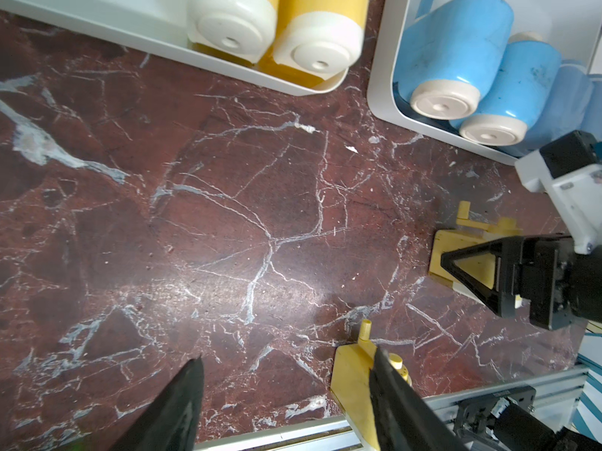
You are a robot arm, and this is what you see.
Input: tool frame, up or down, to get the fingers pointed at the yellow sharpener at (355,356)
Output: down
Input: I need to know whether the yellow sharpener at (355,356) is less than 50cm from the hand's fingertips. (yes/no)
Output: yes
